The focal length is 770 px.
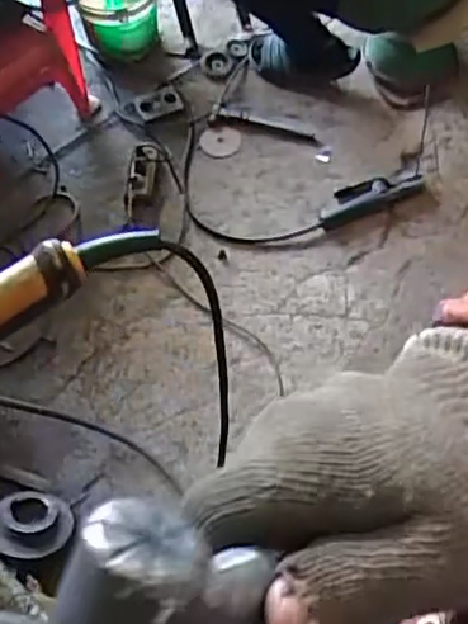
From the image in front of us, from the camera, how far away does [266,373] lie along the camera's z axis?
1.395 m

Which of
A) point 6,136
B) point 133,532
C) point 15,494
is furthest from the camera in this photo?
point 6,136

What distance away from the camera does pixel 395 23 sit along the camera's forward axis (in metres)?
1.488

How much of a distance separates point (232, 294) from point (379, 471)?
1246mm

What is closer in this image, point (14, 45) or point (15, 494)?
point (15, 494)

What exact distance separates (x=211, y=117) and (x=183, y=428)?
27.53 inches

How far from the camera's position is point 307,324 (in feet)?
4.755

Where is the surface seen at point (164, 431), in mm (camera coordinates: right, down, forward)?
(-123, 210, 1364)

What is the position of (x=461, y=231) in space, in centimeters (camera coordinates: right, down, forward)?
(45.0, -16.1, 154.4)

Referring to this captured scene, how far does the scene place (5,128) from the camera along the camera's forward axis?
1564 mm

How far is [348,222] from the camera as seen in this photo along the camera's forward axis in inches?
60.40

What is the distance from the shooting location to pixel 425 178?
1.567 metres

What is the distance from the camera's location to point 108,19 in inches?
63.56

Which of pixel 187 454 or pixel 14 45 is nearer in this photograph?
pixel 187 454

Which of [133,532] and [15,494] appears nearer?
[133,532]

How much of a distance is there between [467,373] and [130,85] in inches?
62.41

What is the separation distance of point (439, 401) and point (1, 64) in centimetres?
145.0

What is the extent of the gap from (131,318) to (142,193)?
10.67 inches

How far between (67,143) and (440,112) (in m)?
0.825

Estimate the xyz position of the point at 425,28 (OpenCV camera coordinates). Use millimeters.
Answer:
(388, -574, 1536)

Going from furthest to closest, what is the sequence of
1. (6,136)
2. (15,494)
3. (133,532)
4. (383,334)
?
(6,136), (383,334), (15,494), (133,532)

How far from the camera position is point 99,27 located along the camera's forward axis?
163.5 cm

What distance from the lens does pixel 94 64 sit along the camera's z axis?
1700 millimetres
